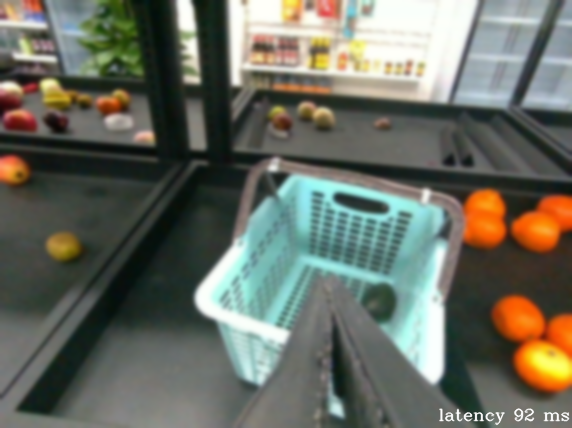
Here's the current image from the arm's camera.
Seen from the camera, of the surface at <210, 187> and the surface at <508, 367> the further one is the surface at <210, 187>.
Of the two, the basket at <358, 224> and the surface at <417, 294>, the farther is the basket at <358, 224>.
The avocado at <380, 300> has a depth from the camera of 61 cm.
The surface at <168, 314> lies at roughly 63 cm from the camera.
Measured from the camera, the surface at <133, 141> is 130 cm away.
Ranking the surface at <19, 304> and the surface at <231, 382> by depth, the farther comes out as the surface at <19, 304>.
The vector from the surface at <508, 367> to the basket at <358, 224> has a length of 34 cm.
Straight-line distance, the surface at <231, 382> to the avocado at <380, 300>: 28 cm.
